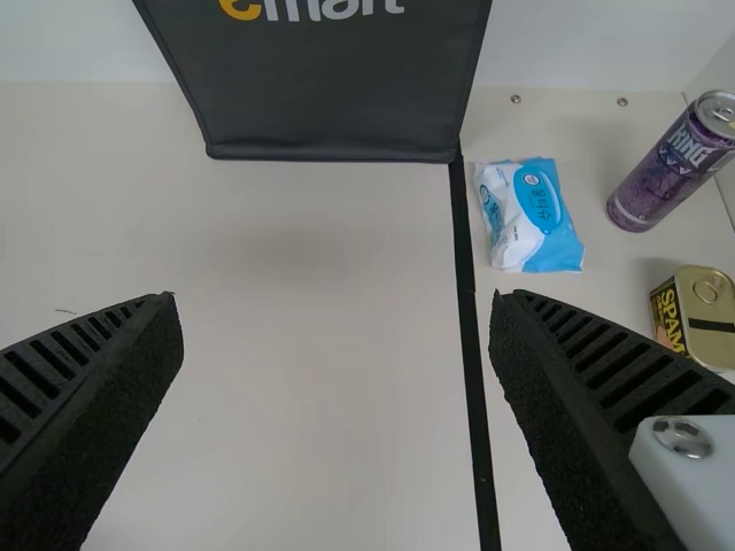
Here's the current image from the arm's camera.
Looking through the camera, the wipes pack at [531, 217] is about 0.44 metres away.
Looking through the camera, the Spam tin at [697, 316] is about 0.41 metres away.
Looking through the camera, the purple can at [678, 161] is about 0.40 metres away.
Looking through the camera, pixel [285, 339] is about 0.44 metres away.
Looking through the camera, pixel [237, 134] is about 0.51 metres away.
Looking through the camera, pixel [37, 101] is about 0.57 metres away.
